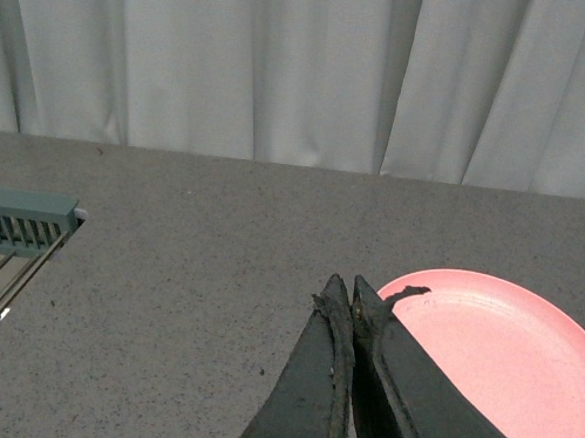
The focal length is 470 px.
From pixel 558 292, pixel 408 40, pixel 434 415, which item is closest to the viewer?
pixel 434 415

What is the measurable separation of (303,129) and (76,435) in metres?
0.498

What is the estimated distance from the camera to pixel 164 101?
71.8 cm

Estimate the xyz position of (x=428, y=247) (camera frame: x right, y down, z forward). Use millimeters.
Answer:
(170, 35, 583)

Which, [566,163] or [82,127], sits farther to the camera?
[82,127]

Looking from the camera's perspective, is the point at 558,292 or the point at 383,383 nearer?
the point at 383,383

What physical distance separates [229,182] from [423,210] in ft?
0.924

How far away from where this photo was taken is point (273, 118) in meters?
0.714

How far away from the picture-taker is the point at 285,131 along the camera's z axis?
0.724 m

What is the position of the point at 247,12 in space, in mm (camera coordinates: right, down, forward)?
(-60, -279, 620)

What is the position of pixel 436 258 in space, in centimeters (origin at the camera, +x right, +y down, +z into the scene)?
(17.5, 4.7, 56.6)

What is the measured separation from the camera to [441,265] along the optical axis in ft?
1.823

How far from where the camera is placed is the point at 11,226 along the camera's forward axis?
62.6cm

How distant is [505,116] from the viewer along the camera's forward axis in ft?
2.085

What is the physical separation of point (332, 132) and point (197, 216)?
242 mm

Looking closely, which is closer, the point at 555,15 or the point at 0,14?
the point at 555,15

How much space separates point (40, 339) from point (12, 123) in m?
0.504

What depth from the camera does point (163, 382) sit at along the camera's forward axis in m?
0.408

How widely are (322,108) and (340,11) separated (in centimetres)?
13.9

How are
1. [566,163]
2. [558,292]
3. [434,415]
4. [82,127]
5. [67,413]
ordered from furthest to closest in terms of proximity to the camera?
[82,127]
[566,163]
[558,292]
[67,413]
[434,415]

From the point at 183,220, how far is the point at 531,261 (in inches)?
17.30

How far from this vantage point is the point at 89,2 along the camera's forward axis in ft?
2.133

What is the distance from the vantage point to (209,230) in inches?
23.33
